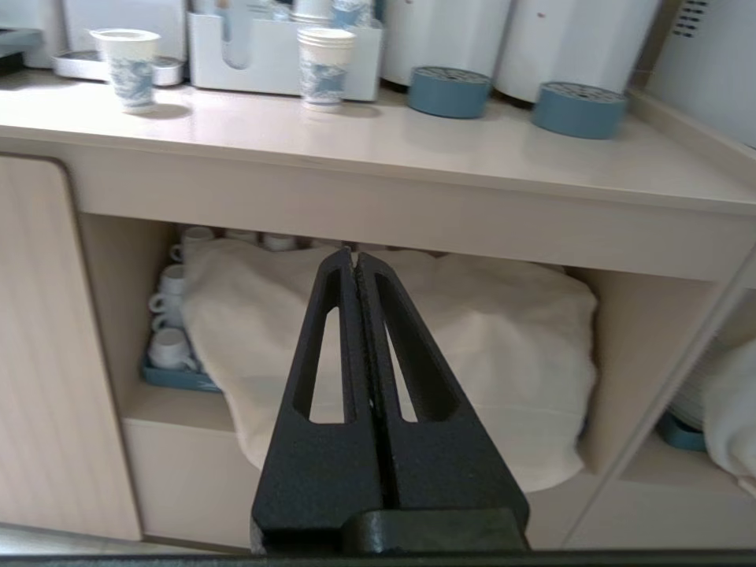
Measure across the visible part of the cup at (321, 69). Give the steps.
Physical size ≈ 6.5 cm
Edges: (300, 67), (347, 72)
Apparent size = √((347 - 300)² + (72 - 67)²) = 47 px
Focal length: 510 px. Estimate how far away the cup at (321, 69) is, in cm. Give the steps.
Depth = focal length × physical size / apparent size = 510 × 6.5 / 47 = 70.5 cm
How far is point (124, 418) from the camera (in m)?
0.875
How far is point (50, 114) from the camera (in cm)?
63.4
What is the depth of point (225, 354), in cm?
86.4
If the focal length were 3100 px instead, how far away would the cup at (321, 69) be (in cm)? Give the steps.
Depth = focal length × physical size / apparent size = 3100 × 6.5 / 47 = 428.7 cm
